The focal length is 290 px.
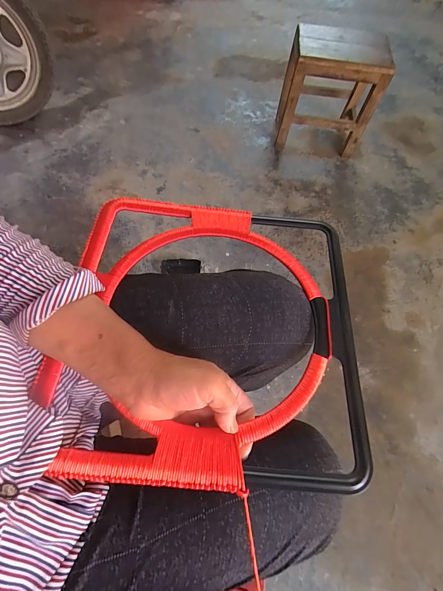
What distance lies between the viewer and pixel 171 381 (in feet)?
0.795

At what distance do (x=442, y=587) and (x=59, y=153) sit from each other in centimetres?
150.1

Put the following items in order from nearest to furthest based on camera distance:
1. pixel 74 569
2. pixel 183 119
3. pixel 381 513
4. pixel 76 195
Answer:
pixel 74 569, pixel 381 513, pixel 76 195, pixel 183 119

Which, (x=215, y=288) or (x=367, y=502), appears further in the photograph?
(x=367, y=502)

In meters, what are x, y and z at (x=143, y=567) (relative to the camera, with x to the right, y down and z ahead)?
(-0.066, 0.232, 0.246)

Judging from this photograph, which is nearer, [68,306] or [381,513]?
[68,306]

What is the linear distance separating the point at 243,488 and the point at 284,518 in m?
0.071

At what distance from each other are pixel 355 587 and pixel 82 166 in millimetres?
1300

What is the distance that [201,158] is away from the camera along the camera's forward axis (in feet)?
3.334

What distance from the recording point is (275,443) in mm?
335

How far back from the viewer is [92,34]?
1.370 metres

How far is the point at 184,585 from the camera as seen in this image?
0.829ft

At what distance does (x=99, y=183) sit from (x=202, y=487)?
3.099 feet

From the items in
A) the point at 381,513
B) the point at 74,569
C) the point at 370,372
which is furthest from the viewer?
the point at 370,372

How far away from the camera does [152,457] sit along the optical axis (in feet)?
0.867

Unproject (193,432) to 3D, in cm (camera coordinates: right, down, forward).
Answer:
(-2.6, 13.0, 27.5)

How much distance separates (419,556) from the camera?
0.574 m

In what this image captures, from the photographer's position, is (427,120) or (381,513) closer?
(381,513)

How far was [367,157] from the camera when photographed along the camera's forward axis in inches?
41.24

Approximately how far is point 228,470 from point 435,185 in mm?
1178

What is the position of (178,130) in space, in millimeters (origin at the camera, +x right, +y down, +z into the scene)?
(-156, -595, 1045)

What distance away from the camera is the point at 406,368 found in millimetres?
733

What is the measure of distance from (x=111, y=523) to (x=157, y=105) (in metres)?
1.296
